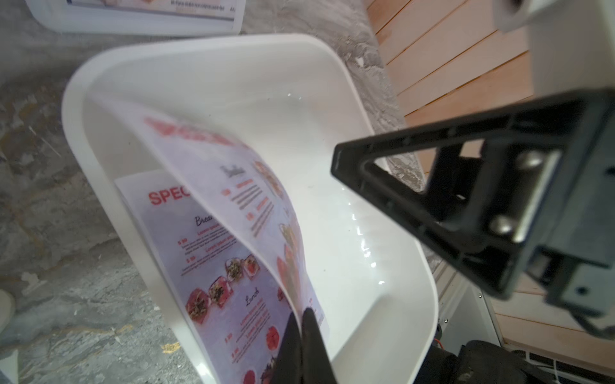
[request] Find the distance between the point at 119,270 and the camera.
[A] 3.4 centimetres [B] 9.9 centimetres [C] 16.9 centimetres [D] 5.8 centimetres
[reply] C
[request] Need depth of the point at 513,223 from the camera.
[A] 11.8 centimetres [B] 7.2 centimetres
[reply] B
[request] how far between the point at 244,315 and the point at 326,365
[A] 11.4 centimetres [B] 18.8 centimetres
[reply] A
